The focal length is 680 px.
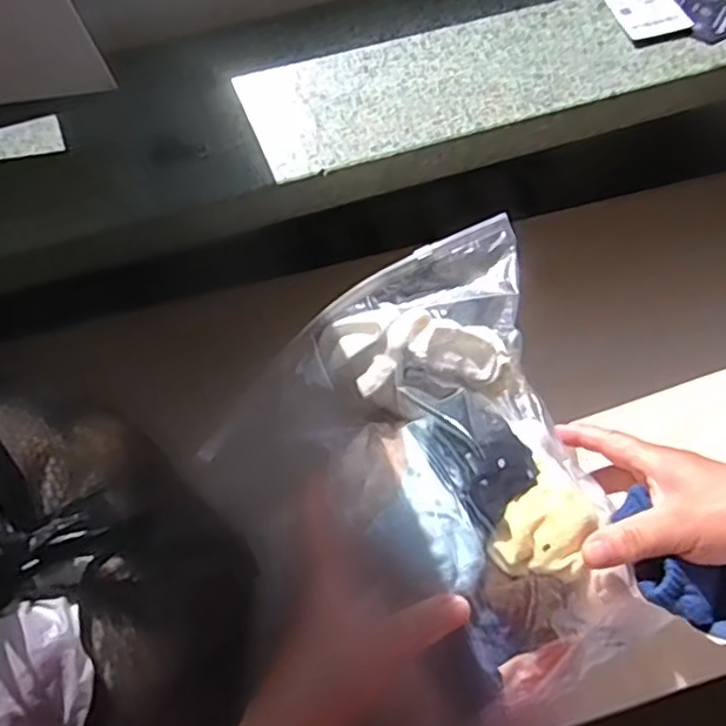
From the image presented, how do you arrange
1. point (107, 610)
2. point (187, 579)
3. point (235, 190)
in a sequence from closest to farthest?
point (107, 610) → point (187, 579) → point (235, 190)

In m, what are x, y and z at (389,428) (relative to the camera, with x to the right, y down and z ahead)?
(0.020, 0.044, 0.479)

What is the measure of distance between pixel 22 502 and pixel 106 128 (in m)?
0.272

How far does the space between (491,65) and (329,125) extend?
13.3 cm

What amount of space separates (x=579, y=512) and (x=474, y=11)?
1.279 feet

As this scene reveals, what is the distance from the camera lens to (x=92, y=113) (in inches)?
19.45

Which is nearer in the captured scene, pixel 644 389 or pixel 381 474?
pixel 381 474

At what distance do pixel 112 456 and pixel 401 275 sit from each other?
21.7 centimetres

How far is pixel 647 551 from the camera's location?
36.8 centimetres

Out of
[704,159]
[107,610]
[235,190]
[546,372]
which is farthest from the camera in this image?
[546,372]

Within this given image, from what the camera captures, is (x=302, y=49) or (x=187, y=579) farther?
(x=302, y=49)

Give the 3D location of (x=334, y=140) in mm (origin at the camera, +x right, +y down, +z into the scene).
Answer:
(-20, -158, 475)

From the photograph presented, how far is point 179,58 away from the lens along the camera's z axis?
52.6 centimetres

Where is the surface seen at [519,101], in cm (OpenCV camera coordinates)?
(11.5, -19.2, 47.6)

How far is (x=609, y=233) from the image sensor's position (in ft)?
2.443

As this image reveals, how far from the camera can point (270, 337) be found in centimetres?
68.6

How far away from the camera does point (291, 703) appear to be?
0.349m

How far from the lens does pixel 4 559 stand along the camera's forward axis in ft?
1.090

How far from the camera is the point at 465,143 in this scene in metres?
0.477

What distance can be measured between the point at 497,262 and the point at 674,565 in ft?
0.750

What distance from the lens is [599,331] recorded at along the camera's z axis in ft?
2.559

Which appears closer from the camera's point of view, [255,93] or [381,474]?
[381,474]

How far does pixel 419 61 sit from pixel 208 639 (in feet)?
1.354
